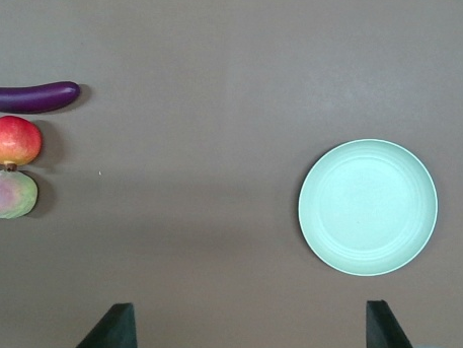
Measured across, the pale green round plate at (368, 197) comes to 22.3 centimeters.
